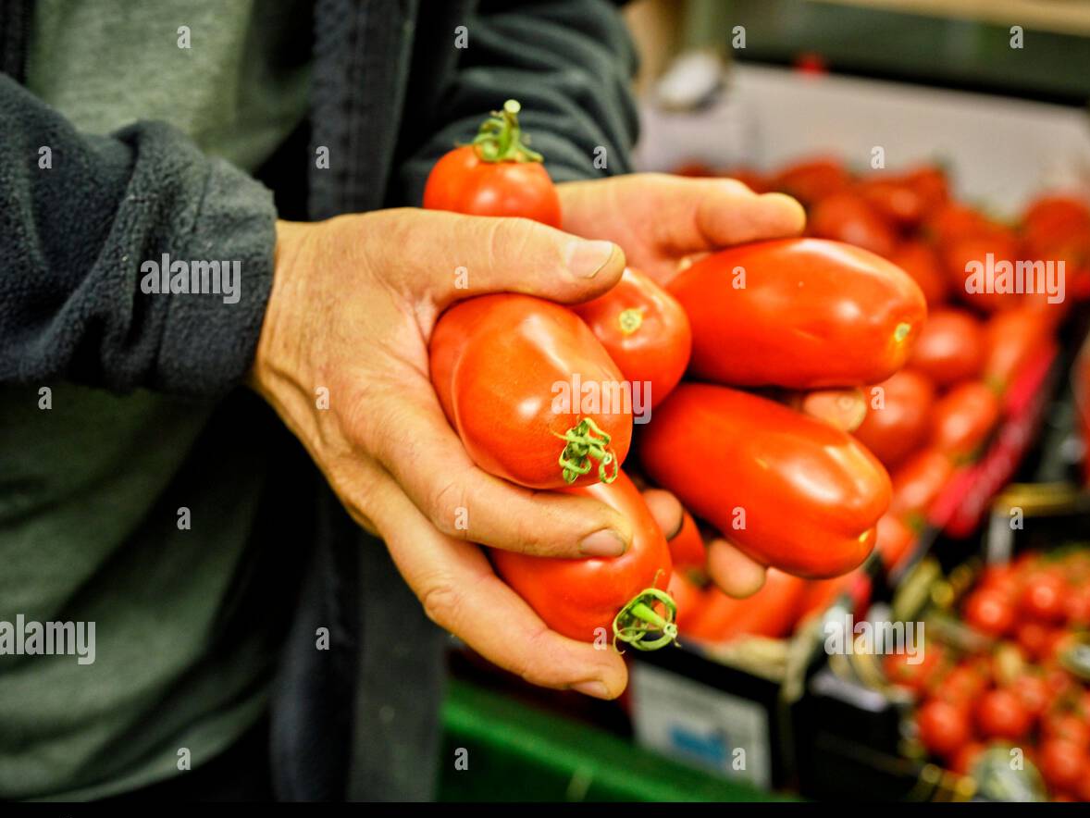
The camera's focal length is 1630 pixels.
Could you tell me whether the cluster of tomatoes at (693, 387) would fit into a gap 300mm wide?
yes
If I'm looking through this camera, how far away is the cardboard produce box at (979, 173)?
~1112mm
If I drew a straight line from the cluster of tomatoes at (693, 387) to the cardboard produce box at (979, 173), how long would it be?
~654mm
